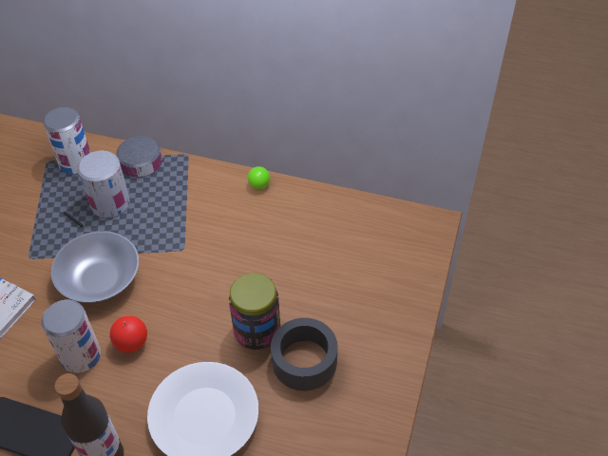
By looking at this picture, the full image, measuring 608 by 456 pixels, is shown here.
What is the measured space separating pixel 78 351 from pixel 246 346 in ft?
0.87

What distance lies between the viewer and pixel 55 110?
1.51 metres

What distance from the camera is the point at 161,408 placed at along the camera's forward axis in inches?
49.17

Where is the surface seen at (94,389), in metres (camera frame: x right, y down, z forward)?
(-0.333, 0.257, 1.285)

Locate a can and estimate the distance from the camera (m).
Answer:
[140, 156], 1.552 m

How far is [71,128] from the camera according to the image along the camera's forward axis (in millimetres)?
1484

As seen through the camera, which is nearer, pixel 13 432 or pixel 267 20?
pixel 13 432

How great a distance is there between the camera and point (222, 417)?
49.16 inches

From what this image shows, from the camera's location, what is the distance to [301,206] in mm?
1514

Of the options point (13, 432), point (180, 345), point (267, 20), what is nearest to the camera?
point (13, 432)

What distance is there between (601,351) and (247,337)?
54.51 inches

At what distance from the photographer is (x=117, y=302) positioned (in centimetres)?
138.7

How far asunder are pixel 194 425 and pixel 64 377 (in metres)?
0.27

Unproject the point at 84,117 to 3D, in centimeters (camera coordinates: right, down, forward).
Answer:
(-56.5, -28.4, 207.5)

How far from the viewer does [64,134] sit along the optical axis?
58.43 inches

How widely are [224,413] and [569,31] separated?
2.49 m

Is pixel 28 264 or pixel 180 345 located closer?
pixel 180 345

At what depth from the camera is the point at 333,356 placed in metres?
1.26
